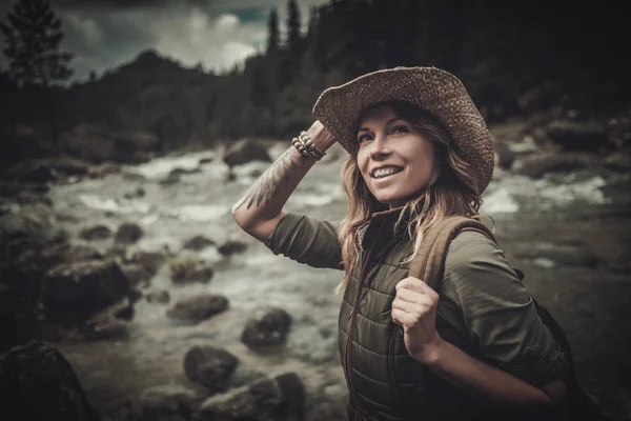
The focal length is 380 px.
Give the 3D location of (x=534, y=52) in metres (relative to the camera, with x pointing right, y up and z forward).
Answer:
(15.81, 11.41, 27.50)

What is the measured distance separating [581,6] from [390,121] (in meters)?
32.1

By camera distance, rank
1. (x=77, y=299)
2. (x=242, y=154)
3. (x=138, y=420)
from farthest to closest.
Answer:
(x=242, y=154)
(x=77, y=299)
(x=138, y=420)

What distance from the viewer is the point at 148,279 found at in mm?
7793

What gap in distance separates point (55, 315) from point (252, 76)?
44.2m

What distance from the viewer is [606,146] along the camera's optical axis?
15.6m

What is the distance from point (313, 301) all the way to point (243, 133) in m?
35.8

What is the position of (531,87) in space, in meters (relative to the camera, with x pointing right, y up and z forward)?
(15.10, 8.56, 26.66)

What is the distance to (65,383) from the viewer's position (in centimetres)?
336

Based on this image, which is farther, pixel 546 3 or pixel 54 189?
pixel 546 3

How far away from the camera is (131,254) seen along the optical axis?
937cm

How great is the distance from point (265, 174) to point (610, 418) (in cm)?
386

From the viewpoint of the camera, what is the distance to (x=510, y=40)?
28.4m

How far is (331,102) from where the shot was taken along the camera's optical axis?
1.83 metres

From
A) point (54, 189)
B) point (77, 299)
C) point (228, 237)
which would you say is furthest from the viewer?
point (54, 189)

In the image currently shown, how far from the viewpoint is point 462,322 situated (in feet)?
4.46

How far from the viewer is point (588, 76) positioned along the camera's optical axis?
25.1 metres

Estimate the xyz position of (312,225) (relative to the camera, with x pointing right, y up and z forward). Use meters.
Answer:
(-0.01, -0.08, 2.12)

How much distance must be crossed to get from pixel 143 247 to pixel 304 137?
9.22 metres

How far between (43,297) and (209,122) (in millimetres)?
47482

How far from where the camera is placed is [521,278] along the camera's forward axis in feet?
4.86

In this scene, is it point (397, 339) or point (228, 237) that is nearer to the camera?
point (397, 339)

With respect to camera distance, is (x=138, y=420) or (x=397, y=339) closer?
(x=397, y=339)
